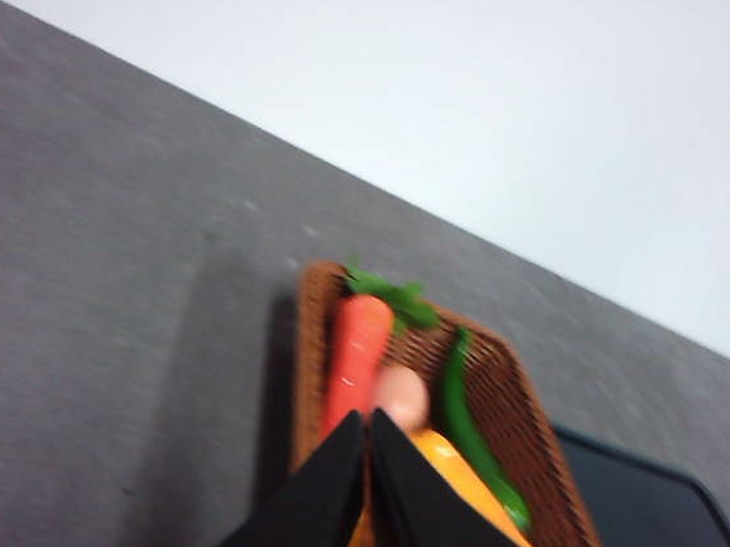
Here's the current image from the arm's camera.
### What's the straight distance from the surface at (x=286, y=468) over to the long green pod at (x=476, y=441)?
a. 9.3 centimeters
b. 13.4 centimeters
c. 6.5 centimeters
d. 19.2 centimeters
b

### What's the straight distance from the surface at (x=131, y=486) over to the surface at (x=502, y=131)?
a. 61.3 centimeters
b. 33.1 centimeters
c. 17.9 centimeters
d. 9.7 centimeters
a

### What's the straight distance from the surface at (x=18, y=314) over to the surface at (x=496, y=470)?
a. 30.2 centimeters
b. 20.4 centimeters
a

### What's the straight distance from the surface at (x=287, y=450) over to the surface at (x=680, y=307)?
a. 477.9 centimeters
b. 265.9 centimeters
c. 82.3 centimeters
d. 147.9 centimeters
c

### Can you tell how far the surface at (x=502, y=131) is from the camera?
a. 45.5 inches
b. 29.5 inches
b

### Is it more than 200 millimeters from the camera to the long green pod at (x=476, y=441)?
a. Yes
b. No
a

